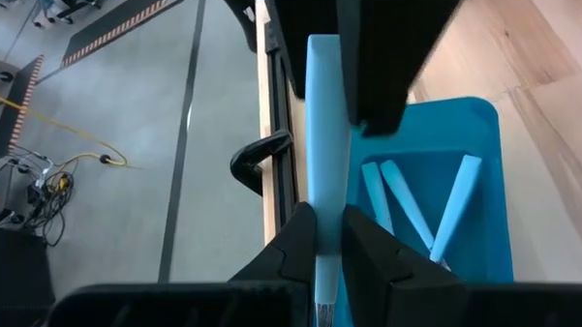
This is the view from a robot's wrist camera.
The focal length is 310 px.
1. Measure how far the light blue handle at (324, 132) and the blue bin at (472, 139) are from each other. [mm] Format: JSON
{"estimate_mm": 200}
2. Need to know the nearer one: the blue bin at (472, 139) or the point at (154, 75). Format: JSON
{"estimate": "blue bin at (472, 139)"}
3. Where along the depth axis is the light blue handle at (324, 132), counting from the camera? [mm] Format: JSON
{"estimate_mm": 96}
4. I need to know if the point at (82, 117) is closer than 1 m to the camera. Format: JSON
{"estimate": false}
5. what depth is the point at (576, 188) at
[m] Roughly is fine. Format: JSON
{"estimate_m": 0.22}
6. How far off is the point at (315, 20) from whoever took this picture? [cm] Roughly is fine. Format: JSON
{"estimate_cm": 12}
